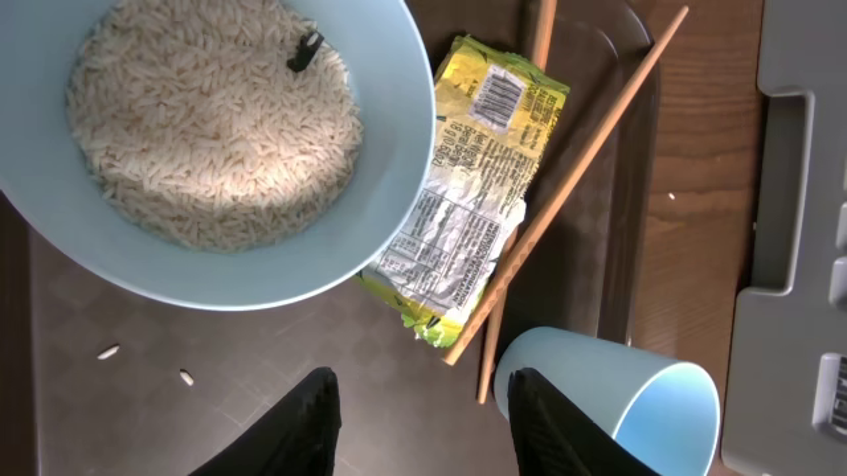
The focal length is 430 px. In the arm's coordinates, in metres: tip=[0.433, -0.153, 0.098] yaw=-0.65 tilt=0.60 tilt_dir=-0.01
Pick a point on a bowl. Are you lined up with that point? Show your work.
Bowl: at (266, 277)
Going straight down, the gripper lands at: (309, 292)
Error right in the picture ≈ -0.022 m
Error up in the picture ≈ 0.014 m
Picture right, in the arm's axes = (cos(yaw), sin(yaw)) = (cos(-0.65), sin(-0.65)) = (0.796, -0.605)
Picture up, in the arm's axes = (-sin(yaw), cos(yaw)) = (0.605, 0.796)
Move = error right × picture right + error up × picture up = -0.022 × (0.796, -0.605) + 0.014 × (0.605, 0.796) = (-0.009, 0.024) m
Target = tip + move = (0.433, -0.153) + (-0.009, 0.024) = (0.424, -0.129) m
Length of the move = √((-0.009)² + 0.024²) = 0.026 m
Lined up (within 0.02 m)? 0.026 ≥ 0.02, so no
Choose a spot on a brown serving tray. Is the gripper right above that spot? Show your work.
Brown serving tray: at (572, 288)
Going straight down, the gripper lands at: (309, 292)
Error right in the picture ≈ 0.156 m
Error up in the picture ≈ -0.013 m
Picture right, in the arm's axes = (cos(yaw), sin(yaw)) = (cos(-0.65), sin(-0.65)) = (0.796, -0.605)
Picture up, in the arm's axes = (-sin(yaw), cos(yaw)) = (0.605, 0.796)
Move = error right × picture right + error up × picture up = 0.156 × (0.796, -0.605) + (-0.013) × (0.605, 0.796) = (0.116, -0.105) m
Target = tip + move = (0.433, -0.153) + (0.116, -0.105) = (0.549, -0.258) m
Length of the move = √(0.116² + (-0.105)²) = 0.156 m
Lined up (within 0.02 m)? 0.156 ≥ 0.02, so no
